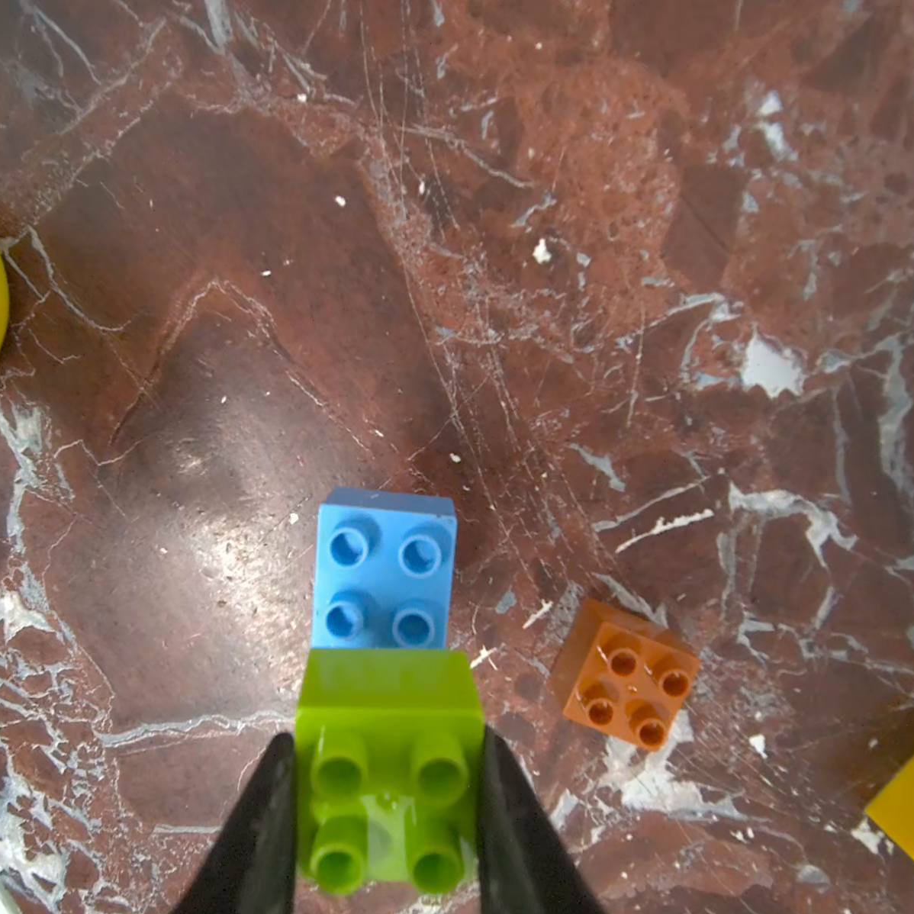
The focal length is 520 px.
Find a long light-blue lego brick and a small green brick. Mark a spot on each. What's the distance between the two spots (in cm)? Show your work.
Long light-blue lego brick: at (387, 535), depth ≈ 11.7 cm
Small green brick: at (392, 722), depth ≈ 8.6 cm
Gap across the image ≈ 2.5 cm
Depth gap = 11.7 − 8.6 = 3.1 cm
Total distance = √(gap across the image² + depth gap²) = √(2.5² + 3.1²) = 4.0 cm
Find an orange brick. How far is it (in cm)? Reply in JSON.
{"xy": [625, 669], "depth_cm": 15.4}
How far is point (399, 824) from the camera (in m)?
0.09
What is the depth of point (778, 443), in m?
0.16
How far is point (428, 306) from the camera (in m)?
0.17
